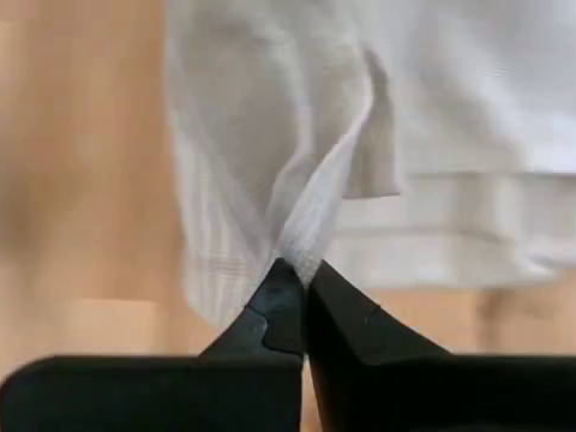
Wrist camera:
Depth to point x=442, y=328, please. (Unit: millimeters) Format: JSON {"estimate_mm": 220}
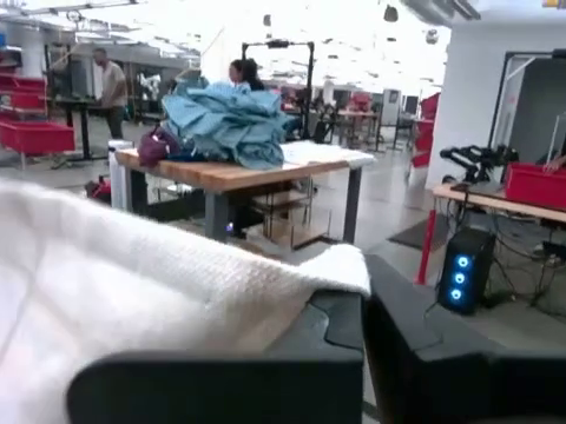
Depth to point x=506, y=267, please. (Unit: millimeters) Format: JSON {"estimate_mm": 2967}
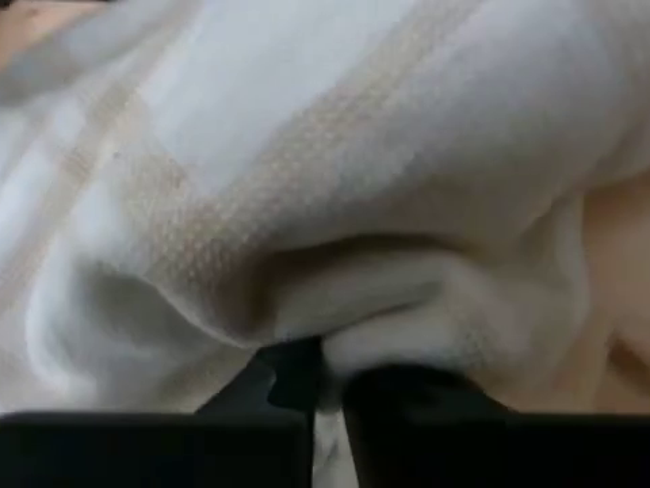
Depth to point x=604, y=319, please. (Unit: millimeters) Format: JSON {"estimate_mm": 97}
